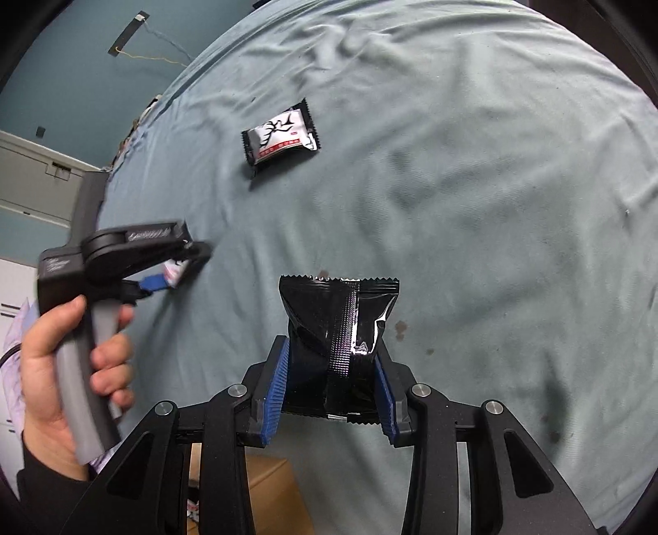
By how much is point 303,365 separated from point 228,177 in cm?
16.9

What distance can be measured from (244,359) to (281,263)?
0.208 ft

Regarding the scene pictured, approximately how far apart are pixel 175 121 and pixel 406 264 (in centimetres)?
51.0

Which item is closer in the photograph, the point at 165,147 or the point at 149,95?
the point at 165,147

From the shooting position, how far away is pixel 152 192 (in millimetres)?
313

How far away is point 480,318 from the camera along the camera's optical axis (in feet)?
0.284

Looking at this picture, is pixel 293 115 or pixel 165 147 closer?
pixel 293 115

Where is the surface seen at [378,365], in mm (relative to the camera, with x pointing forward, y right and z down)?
(87, 18, 31)

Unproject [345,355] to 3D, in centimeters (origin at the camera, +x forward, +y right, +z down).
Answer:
(9.1, 0.7, 2.8)

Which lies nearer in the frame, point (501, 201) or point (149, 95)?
point (501, 201)

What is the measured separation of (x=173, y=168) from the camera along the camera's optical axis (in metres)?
0.279

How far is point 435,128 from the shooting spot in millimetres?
105

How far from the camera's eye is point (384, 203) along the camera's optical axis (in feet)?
0.378

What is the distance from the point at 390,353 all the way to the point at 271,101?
0.723ft

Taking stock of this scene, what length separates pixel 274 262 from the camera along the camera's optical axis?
14.5 cm

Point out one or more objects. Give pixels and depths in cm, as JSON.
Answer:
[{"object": "black snack packet", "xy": [341, 321], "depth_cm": 9.7}, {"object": "cardboard box", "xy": [267, 494], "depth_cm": 10.1}]

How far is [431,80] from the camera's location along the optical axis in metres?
0.108

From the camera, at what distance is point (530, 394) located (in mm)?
69
